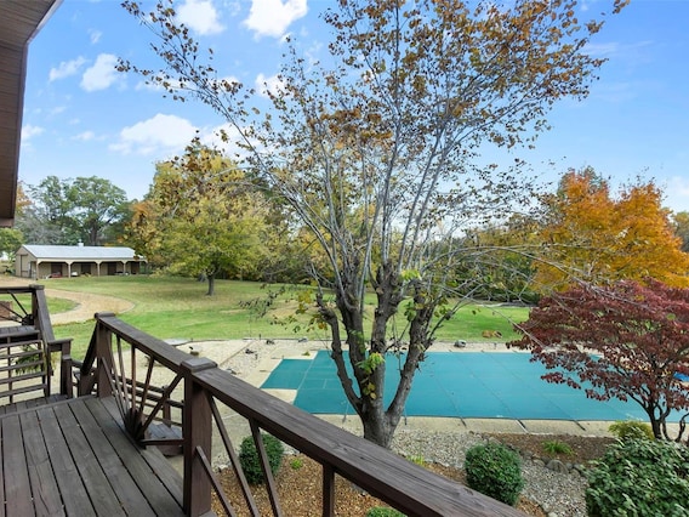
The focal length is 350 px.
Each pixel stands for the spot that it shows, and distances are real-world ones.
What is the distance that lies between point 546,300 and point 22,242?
131 ft

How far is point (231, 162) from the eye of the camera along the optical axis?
243 inches

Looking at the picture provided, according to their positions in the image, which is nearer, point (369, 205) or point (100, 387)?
point (100, 387)

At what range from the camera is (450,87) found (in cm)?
443

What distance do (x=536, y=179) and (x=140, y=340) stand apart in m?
5.51

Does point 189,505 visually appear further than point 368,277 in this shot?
No

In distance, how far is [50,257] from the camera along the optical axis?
29775 millimetres

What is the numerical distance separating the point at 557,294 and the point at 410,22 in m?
3.97

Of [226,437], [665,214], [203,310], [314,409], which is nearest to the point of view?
[226,437]

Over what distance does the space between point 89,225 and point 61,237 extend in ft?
11.3

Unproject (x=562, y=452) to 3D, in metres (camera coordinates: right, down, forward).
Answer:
(3.45, 3.07, 5.54)

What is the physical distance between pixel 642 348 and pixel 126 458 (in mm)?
6298

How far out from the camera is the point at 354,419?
6788mm

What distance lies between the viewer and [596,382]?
521cm

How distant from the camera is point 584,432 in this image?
6.54m

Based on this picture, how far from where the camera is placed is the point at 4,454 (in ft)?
9.15

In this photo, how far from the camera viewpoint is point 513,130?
508 centimetres

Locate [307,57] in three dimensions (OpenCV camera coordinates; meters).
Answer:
(-0.55, -2.97, 5.19)

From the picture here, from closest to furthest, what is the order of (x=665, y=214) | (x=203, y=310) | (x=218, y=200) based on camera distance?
(x=218, y=200) < (x=665, y=214) < (x=203, y=310)

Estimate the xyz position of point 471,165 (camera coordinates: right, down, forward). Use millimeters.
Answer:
(1984, -1454, 5479)

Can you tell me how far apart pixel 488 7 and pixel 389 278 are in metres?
3.50

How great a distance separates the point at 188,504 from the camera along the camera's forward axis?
199 centimetres

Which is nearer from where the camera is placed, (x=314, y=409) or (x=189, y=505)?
(x=189, y=505)
